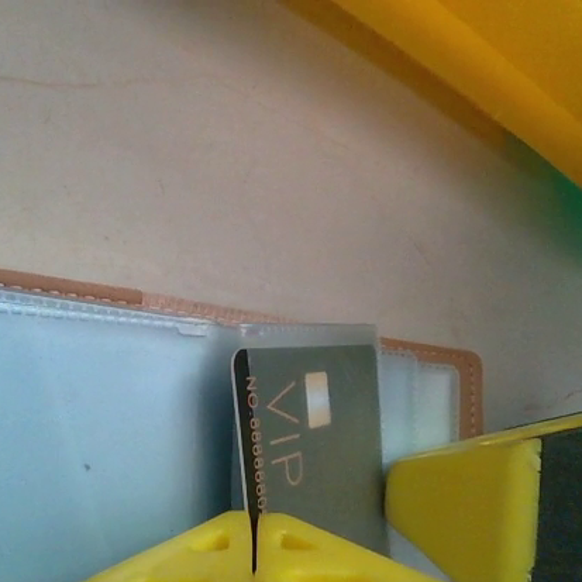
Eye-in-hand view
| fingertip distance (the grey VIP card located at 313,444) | 1 inch |
